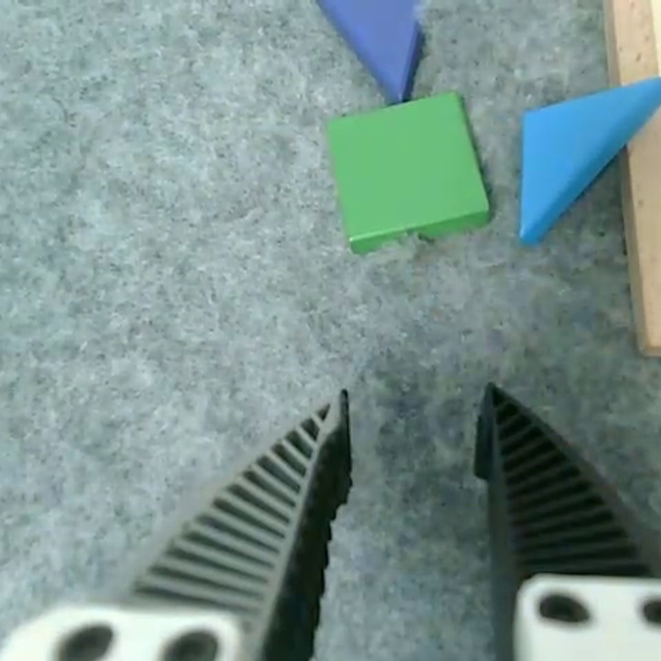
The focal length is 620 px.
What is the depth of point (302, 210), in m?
0.166
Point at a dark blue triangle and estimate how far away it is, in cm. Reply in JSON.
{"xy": [378, 36], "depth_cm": 16.5}
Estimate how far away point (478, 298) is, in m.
0.156
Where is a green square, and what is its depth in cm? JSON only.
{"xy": [404, 168], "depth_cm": 15.5}
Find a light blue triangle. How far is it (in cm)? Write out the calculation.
Location: (573, 137)
Endpoints: (537, 108), (604, 168)
Apparent size = √((604 - 537)² + (168 - 108)²) = 90 px
Actual size ≈ 2.2 cm
Depth = focal length · actual size / apparent size = 620 · 2.2 / 90 = 15.2 cm
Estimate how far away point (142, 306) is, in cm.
16.4
